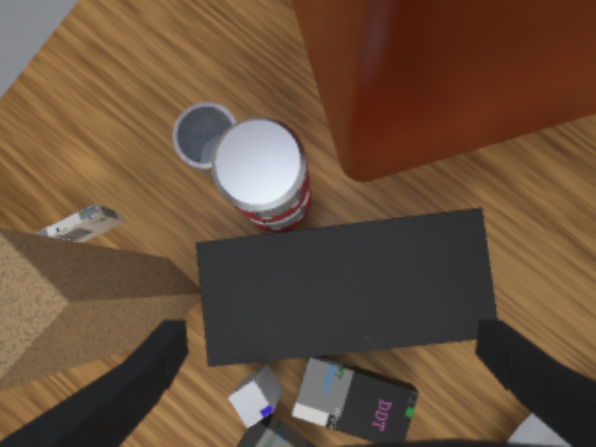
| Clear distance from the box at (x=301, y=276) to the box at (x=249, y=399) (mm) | 9 millimeters |
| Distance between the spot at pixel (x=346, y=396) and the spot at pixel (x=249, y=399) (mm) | 88 millimeters |
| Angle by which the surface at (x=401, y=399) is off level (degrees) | 0° |
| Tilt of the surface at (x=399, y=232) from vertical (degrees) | 90° |
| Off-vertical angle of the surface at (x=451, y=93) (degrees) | 0° |
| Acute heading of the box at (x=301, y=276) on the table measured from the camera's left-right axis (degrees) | 6° |
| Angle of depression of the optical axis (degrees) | 81° |
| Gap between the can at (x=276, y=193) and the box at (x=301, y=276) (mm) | 6 millimeters |
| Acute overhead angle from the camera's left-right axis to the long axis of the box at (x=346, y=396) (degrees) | 17° |
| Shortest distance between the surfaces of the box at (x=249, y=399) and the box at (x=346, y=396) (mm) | 15 millimeters |
